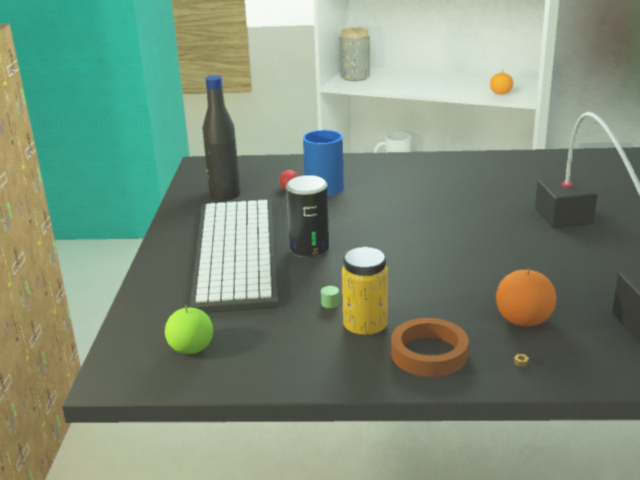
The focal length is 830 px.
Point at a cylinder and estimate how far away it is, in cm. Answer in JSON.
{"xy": [330, 297], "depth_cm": 121.6}
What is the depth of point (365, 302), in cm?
112.6
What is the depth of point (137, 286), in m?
1.301
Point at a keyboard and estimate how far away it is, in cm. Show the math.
Position in the image: (235, 258)
Opposite edges: (195, 258), (274, 254)
Size in the image = sqrt((274 - 195)^2 + (258 - 254)^2) = 79 px
Actual size: about 12.8 cm
Depth = focal length * actual size / size in the image = 830 * 12.8 / 79 = 134.5 cm
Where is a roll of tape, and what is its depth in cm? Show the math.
Position in the image: (425, 361)
Opposite edges: (391, 347), (467, 347)
Size in the image = 467 - 391 = 76 px
Actual size: about 9.9 cm
Depth = focal length * actual size / size in the image = 830 * 9.9 / 76 = 108.1 cm
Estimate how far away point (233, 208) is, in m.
1.503
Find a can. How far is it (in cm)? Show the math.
Position in the image: (308, 216)
Opposite edges: (305, 176), (310, 257)
Size in the image = sqrt((310 - 305)^2 + (257 - 176)^2) = 81 px
Actual size: about 13.2 cm
Depth = focal length * actual size / size in the image = 830 * 13.2 / 81 = 135.3 cm
